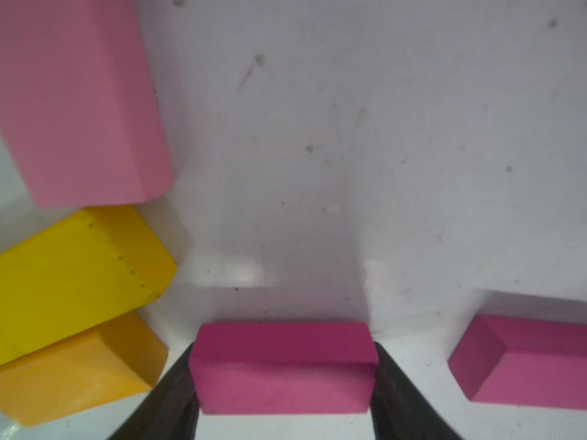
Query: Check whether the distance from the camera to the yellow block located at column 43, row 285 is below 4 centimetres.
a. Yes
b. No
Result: b
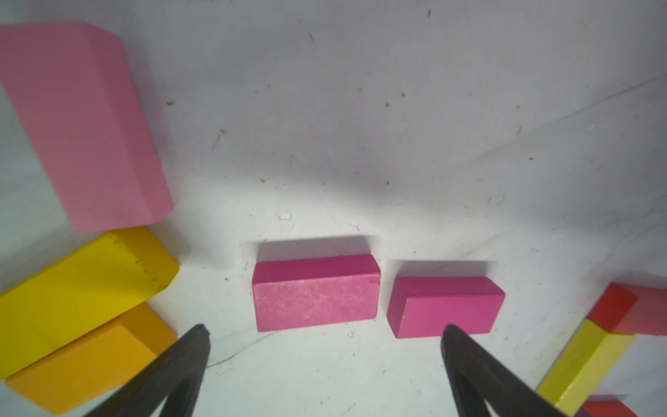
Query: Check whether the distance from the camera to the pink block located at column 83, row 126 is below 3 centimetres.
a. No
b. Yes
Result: a
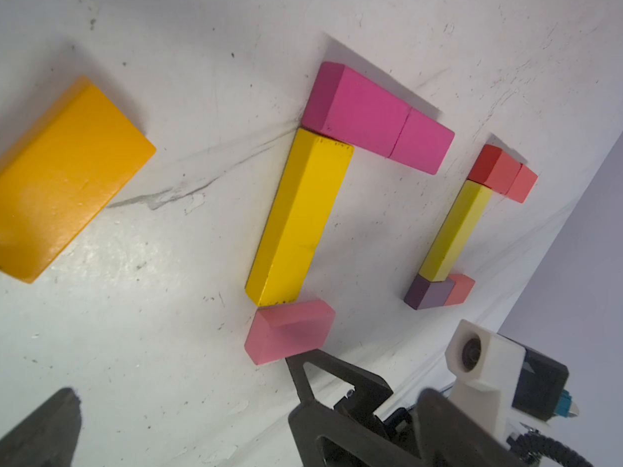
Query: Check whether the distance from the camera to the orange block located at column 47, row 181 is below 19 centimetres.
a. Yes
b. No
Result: a
